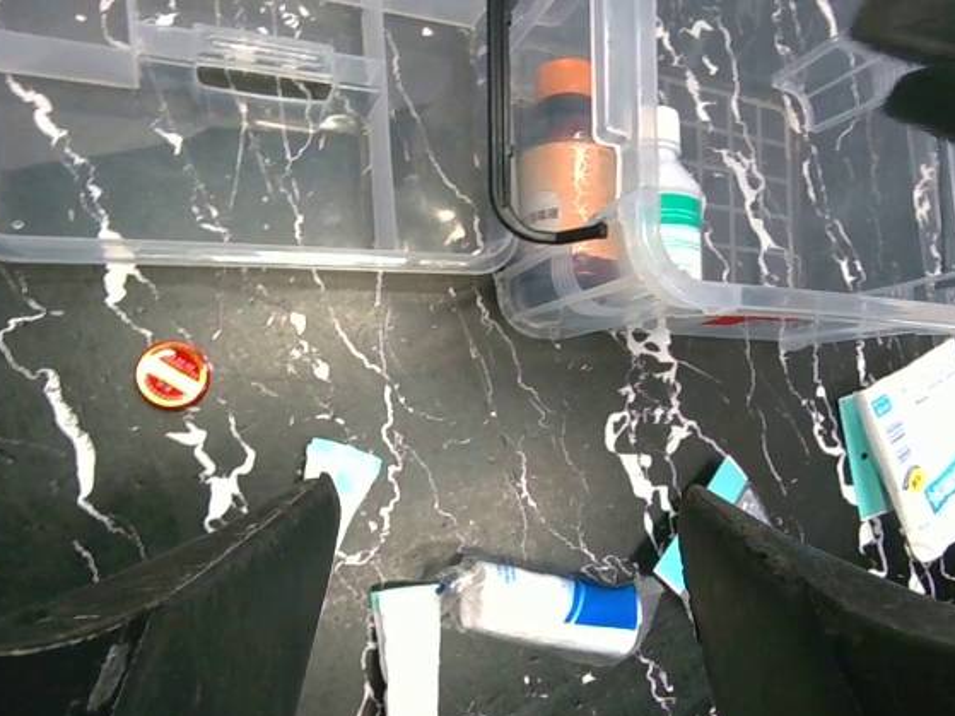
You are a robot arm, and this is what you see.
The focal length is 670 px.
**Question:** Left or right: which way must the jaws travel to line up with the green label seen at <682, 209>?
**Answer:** It's right for the green label seen at <682, 209>.

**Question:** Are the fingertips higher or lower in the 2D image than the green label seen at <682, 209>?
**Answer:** In the 2D image, the fingertips appear lower than the green label seen at <682, 209>.

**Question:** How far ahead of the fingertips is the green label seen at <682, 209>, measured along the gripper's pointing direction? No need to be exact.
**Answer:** 19 cm or so.

